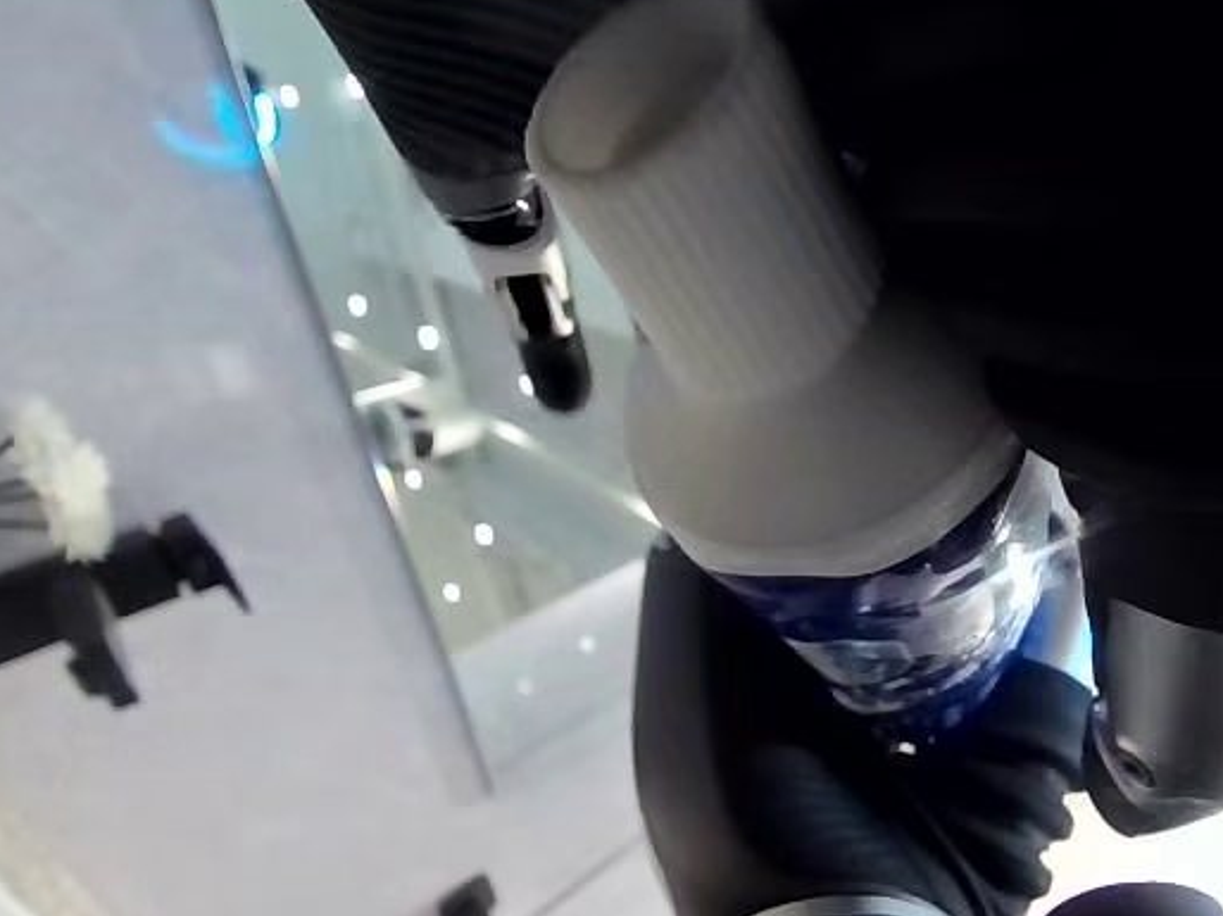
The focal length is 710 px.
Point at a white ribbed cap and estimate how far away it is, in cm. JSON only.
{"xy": [669, 141], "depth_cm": 5.4}
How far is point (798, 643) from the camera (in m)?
0.105
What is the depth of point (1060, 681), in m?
0.161
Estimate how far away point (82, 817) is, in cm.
50.8
